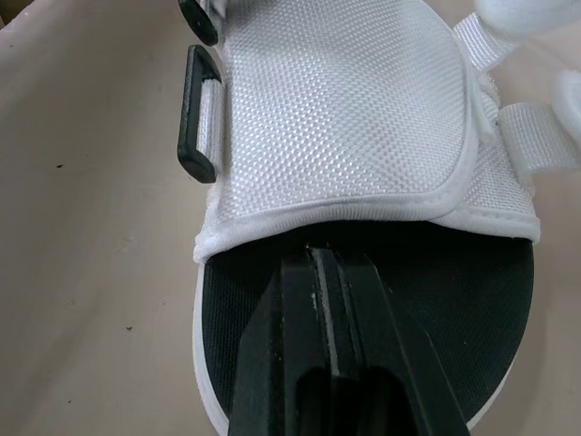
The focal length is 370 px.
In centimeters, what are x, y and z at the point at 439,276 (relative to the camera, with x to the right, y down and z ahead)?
(4.1, 1.6, 10.1)

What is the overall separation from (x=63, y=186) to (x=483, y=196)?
0.453 feet

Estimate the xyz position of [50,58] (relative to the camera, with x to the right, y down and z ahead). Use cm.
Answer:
(-11.4, -7.6, 17.2)

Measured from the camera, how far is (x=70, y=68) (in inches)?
6.64

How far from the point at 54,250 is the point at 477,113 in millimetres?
137

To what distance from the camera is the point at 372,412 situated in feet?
0.186

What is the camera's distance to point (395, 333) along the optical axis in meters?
0.061

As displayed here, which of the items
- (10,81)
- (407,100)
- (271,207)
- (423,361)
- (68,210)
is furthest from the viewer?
(10,81)

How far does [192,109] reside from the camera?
84mm

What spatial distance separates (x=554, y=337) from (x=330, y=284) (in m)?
0.083

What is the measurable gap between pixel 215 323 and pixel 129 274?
37 millimetres

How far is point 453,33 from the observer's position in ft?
0.405

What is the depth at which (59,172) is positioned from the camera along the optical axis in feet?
0.436

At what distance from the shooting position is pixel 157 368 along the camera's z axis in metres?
0.096

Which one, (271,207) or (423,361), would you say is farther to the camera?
(271,207)

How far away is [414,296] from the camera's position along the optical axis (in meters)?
0.098

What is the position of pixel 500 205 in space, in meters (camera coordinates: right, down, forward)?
(0.060, -0.003, 0.105)

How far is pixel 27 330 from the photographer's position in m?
0.099

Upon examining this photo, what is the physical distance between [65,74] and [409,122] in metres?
0.157

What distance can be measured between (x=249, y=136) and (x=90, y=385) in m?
0.075

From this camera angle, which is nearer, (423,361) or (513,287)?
(423,361)

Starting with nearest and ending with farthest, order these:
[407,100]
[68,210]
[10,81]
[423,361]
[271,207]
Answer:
1. [423,361]
2. [271,207]
3. [407,100]
4. [68,210]
5. [10,81]
